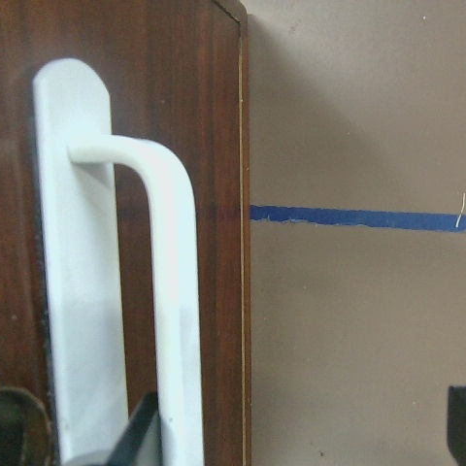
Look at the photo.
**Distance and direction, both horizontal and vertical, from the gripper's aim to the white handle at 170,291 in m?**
Move 0.040m left and 0.046m up to align with the white handle at 170,291.

